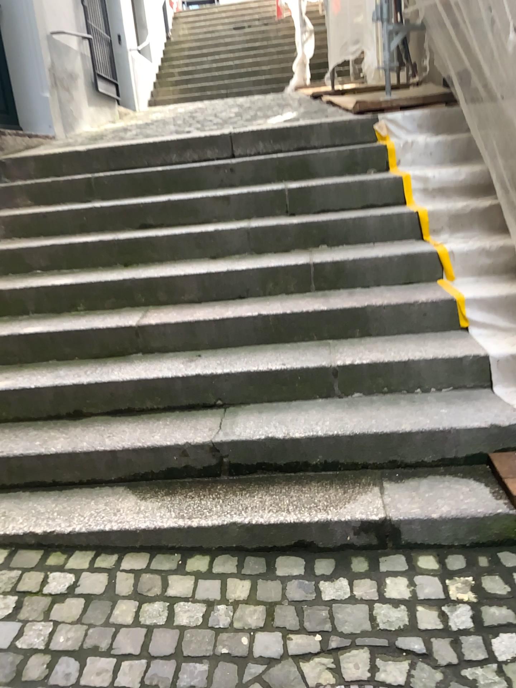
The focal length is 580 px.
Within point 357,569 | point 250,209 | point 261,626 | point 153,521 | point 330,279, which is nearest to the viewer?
point 261,626

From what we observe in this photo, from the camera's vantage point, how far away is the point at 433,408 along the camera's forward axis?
2285mm

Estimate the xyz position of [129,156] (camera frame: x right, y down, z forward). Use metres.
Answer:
(-0.86, -1.22, 3.89)

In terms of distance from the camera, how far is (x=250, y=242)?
3.21 m

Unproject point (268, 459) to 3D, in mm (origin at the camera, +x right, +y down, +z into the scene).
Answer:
(47, 483, 2260)

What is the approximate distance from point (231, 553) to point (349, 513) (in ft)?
1.42

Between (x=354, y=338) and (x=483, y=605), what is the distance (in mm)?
1233

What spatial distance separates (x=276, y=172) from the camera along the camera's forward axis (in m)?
3.69

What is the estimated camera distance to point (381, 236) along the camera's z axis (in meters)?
3.06

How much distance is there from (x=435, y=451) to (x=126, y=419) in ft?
4.18

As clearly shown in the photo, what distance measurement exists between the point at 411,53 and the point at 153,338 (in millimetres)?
2773

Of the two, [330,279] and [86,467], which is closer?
[86,467]

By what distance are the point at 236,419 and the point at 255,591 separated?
0.72 metres

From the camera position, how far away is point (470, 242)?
2.94 m

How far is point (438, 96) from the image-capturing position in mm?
3678

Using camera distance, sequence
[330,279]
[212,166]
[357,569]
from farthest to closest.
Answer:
[212,166] → [330,279] → [357,569]

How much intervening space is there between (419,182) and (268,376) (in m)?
1.65

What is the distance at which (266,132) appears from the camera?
375 cm

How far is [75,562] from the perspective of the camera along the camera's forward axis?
6.50 ft

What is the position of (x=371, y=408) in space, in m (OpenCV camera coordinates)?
(0.47, 0.29, 2.35)

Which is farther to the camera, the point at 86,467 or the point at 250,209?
the point at 250,209

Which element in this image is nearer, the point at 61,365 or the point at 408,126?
the point at 61,365

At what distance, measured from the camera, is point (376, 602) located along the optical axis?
1.75 meters
